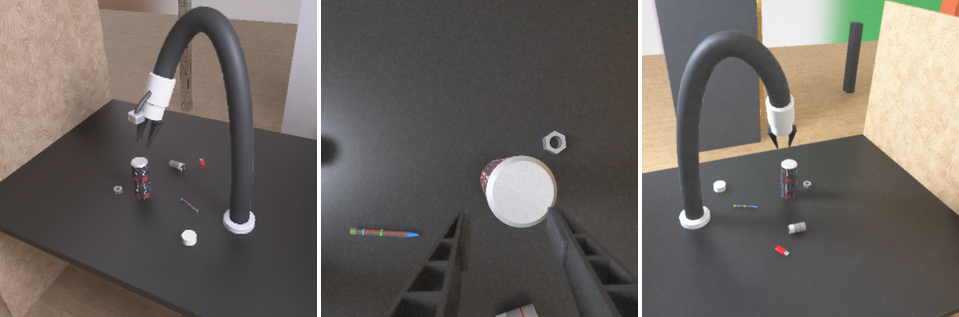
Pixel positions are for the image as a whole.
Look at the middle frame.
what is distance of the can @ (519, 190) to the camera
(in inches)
6.4 in

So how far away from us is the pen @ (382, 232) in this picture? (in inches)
11.1 in

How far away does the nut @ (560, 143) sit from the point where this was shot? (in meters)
0.293 m

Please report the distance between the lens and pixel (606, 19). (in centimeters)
30.5 cm

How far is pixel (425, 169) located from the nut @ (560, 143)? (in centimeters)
17.8 cm

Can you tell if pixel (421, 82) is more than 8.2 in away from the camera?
Yes

